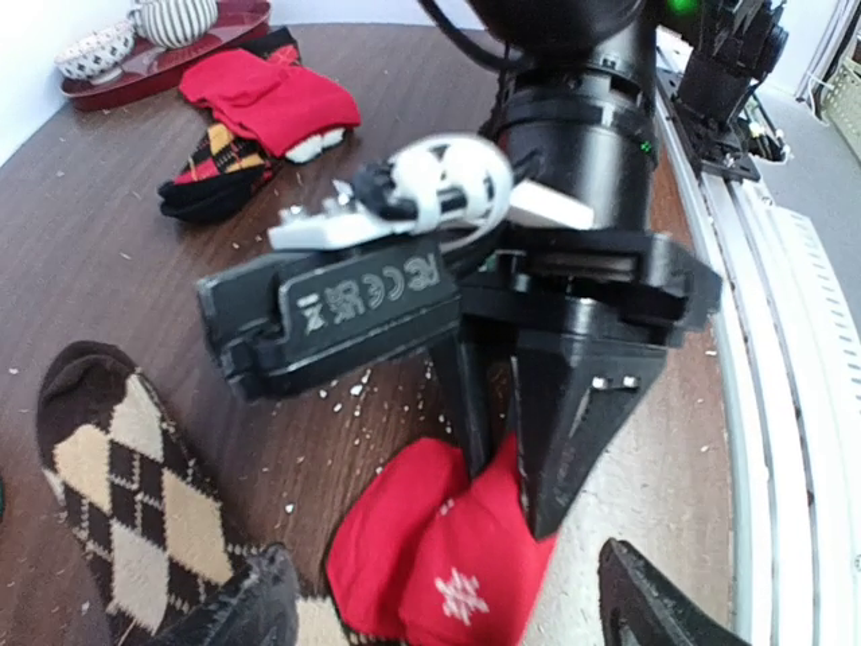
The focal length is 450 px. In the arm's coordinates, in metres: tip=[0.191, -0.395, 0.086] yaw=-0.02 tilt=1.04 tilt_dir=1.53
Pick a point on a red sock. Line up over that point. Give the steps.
Red sock: pixel (479, 565)
Where the gripper would land: (444, 578)
Offset right in the picture ≈ 0.010 m
Offset up in the picture ≈ 0.003 m
Picture right, in the arm's axes = (cos(yaw), sin(yaw)) = (cos(-0.02), sin(-0.02)) = (1.000, -0.020)
Picture up, in the arm's axes = (-sin(yaw), cos(yaw)) = (0.020, 1.000)
Move = offset right × picture right + offset up × picture up = 0.010 × (1.000, -0.020) + 0.003 × (0.020, 1.000) = (0.010, 0.003) m
Goal = tip + move = (0.191, -0.395) + (0.010, 0.003) = (0.201, -0.392) m
Distance to move = √(0.010² + 0.003²) = 0.010 m
Already lined up (within 0.02 m)? 0.010 < 0.02, so yes
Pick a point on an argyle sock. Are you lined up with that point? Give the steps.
Argyle sock: pixel (154, 532)
Where the gripper would land: (444, 578)
Offset right in the picture ≈ -0.123 m
Offset up in the picture ≈ 0.007 m
Picture right, in the arm's axes = (cos(yaw), sin(yaw)) = (cos(-0.02), sin(-0.02)) = (1.000, -0.020)
Picture up, in the arm's axes = (-sin(yaw), cos(yaw)) = (0.020, 1.000)
Move = offset right × picture right + offset up × picture up = -0.123 × (1.000, -0.020) + 0.007 × (0.020, 1.000) = (-0.123, 0.009) m
Goal = tip + move = (0.191, -0.395) + (-0.123, 0.009) = (0.068, -0.386) m
Distance to move = √((-0.123)² + 0.009²) = 0.123 m
Lined up (within 0.02 m)? 0.123 ≥ 0.02, so no
